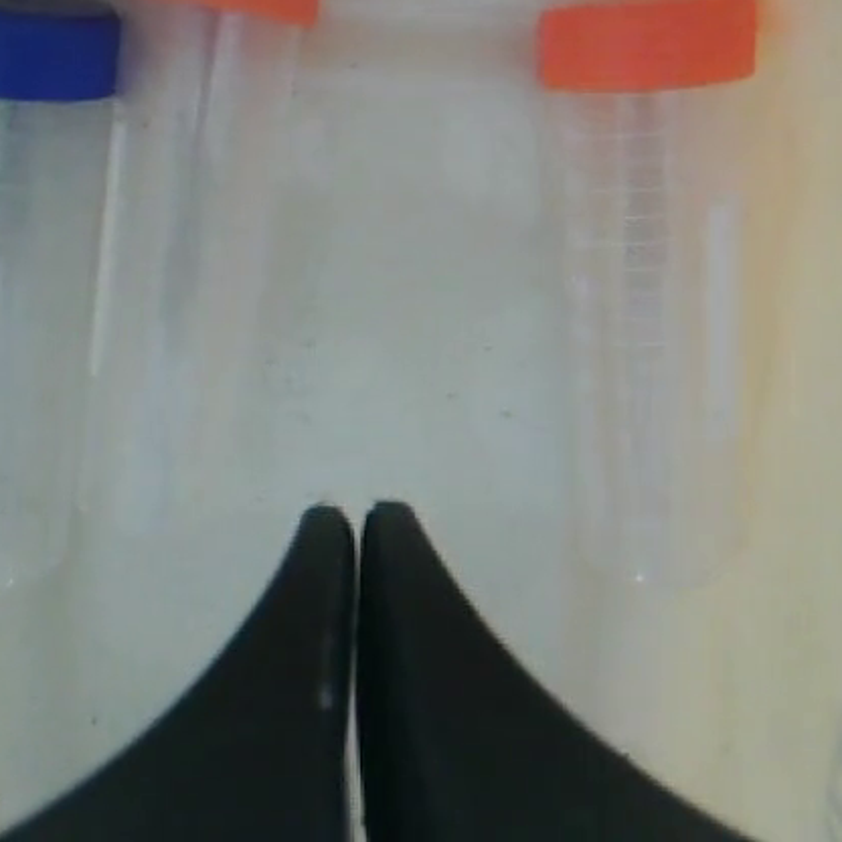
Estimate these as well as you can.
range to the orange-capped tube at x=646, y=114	18 cm
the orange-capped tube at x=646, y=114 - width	3 cm
